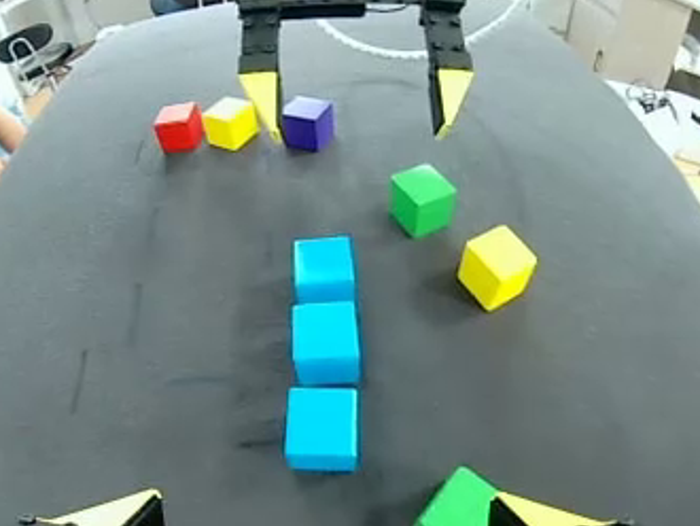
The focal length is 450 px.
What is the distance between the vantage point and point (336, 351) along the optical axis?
0.657 ft

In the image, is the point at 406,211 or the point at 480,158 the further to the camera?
the point at 480,158

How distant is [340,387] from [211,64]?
40.7cm

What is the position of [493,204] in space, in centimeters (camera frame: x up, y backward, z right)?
(4.3, -30.4, 10.1)

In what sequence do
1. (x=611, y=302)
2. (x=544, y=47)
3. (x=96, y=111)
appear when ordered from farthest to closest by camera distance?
(x=544, y=47) → (x=96, y=111) → (x=611, y=302)

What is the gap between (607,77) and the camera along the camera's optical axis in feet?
5.365

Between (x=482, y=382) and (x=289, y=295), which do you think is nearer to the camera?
(x=482, y=382)

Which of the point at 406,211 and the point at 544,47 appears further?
the point at 544,47

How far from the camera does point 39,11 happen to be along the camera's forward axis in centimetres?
218.9

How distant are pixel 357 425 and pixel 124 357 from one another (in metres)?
0.145

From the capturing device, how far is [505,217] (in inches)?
11.68

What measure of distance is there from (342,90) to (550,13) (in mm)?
2190

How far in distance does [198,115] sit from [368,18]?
1.024 ft

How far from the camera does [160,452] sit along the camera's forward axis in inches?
7.71

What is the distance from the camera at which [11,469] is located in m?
0.182

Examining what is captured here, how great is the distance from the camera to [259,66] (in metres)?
0.226

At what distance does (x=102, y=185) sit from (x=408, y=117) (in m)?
0.264

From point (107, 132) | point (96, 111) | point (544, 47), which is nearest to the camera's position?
point (107, 132)

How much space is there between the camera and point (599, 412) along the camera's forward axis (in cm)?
20.7

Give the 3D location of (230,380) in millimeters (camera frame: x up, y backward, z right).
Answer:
(-61, -222, -63)

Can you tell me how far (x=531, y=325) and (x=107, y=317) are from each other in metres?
0.256

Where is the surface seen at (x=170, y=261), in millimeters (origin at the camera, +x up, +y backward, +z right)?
(3, -275, -116)

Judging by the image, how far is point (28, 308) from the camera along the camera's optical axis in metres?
0.254
